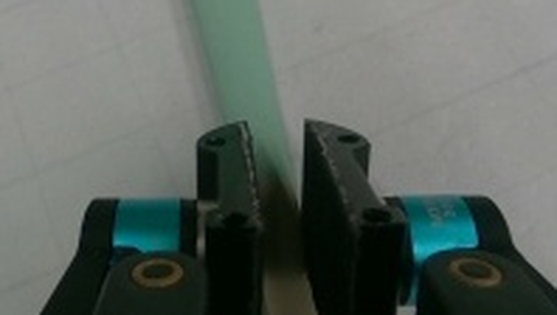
what depth is the spot at x=144, y=150 at
[cm] Return JSON. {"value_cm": 12}
Depth estimate for the spot at x=215, y=54, please. [cm] Return JSON. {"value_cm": 12}
If I drew a straight line from the spot at x=215, y=54 to the spot at x=167, y=57, how long would it be in cm? Return JSON. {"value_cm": 1}
the depth at the spot at x=153, y=237 in cm? Return JSON. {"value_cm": 8}
Can you tell how far the spot at x=167, y=57 is from the camera in cm? Return JSON. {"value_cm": 12}
